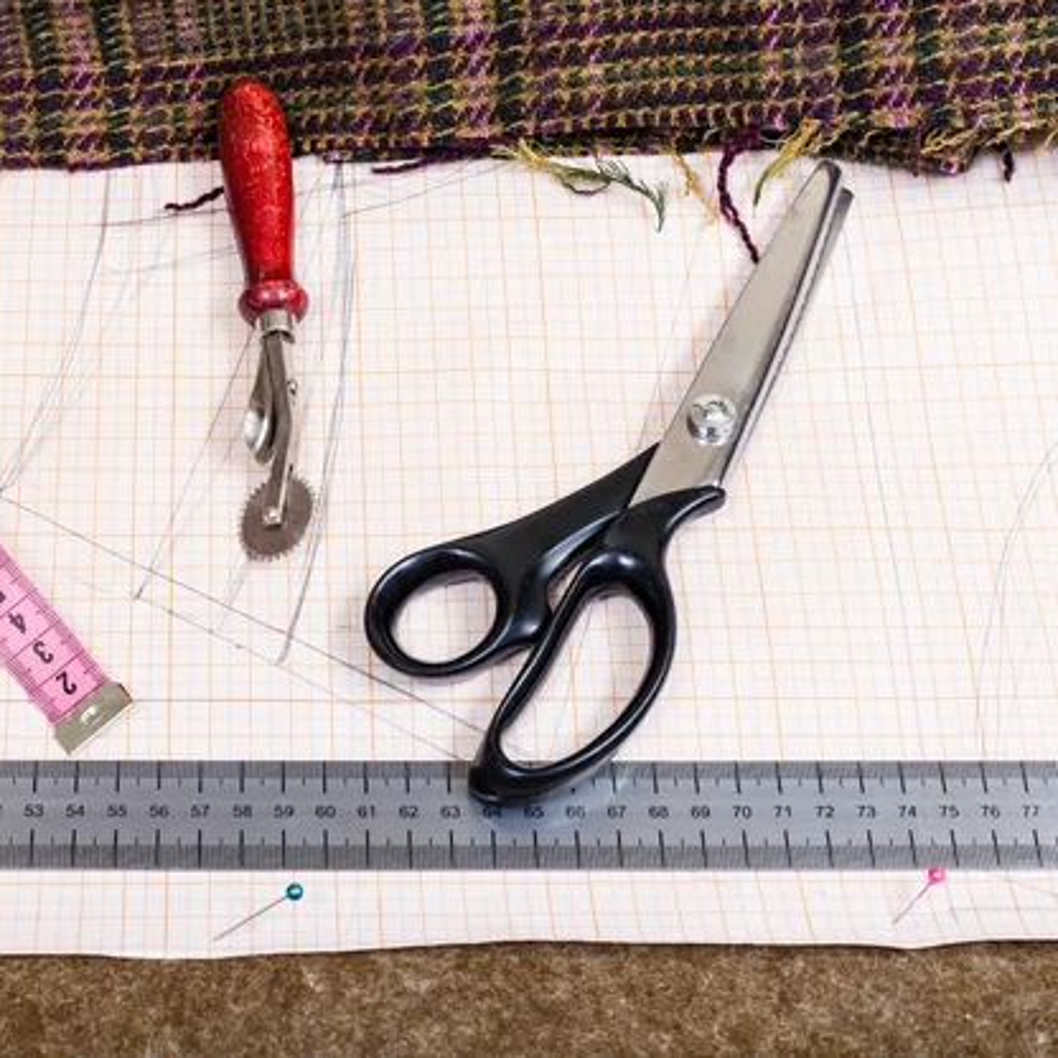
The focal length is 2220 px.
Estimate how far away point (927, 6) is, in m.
0.61
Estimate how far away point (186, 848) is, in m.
0.55
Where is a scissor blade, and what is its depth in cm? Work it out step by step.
Location: (748, 344)
Opposite edges: (632, 504), (840, 171)
Apparent span = √((840 − 632)² + (504 − 171)²) = 393 px
Real span ≈ 10.2 cm
Depth = focal length × real span ÷ apparent span = 2220 × 10.2 ÷ 393 = 57.6 cm
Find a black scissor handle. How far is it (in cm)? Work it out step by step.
Location: (591, 583)
Opposite edges: (504, 802), (693, 489)
Apparent span = √((693 − 504)² + (802 − 489)²) = 366 px
Real span ≈ 9.1 cm
Depth = focal length × real span ÷ apparent span = 2220 × 9.1 ÷ 366 = 55.2 cm
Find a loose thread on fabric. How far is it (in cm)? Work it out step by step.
Location: (726, 189)
Opposite edges: (736, 136), (751, 260)
Apparent span = √((751 − 736)² + (260 − 136)²) = 125 px
Real span ≈ 3.5 cm
Depth = focal length × real span ÷ apparent span = 2220 × 3.5 ÷ 125 = 62.2 cm
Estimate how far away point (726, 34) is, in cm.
62.1
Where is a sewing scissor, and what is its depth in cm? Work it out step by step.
Location: (619, 520)
Opposite edges: (471, 789), (848, 194)
Apparent span = √((848 − 471)² + (789 − 194)²) = 704 px
Real span ≈ 17.7 cm
Depth = focal length × real span ÷ apparent span = 2220 × 17.7 ÷ 704 = 55.8 cm
